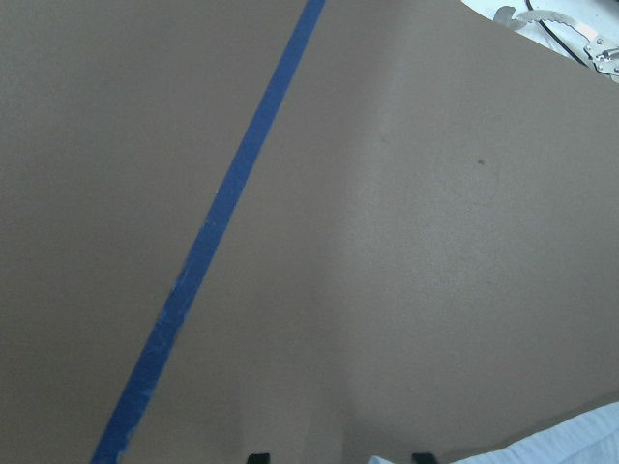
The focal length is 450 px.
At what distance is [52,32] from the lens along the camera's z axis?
21.4 centimetres

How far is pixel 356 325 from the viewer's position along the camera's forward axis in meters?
0.20

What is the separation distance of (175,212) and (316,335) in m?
0.08

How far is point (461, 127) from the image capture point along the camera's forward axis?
261 millimetres

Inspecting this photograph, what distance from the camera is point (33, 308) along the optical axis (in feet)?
0.56

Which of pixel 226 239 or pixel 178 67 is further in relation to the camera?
pixel 178 67

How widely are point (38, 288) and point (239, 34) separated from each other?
161 millimetres

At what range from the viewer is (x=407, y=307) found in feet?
0.69

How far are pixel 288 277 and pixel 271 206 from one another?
35 millimetres

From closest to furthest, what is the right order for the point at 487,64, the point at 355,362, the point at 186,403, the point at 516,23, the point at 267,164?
the point at 186,403 → the point at 355,362 → the point at 267,164 → the point at 487,64 → the point at 516,23

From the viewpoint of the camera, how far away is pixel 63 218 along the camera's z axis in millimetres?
184

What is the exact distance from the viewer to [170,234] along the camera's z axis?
0.19 metres

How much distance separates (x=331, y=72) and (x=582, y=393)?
0.687 ft

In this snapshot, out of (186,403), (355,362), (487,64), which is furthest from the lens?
(487,64)

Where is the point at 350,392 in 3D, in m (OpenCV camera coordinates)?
(0.017, 0.066, 0.189)

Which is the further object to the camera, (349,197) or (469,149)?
(469,149)

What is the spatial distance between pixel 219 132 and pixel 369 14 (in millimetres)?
131

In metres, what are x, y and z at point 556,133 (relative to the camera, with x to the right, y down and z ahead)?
(0.154, -0.063, 0.280)

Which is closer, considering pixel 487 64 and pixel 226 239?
pixel 226 239

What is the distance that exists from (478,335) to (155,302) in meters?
0.15

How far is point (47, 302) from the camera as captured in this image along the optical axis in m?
0.17

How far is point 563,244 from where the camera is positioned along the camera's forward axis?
0.25 m

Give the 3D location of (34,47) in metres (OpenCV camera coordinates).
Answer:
(-0.128, -0.087, 0.209)
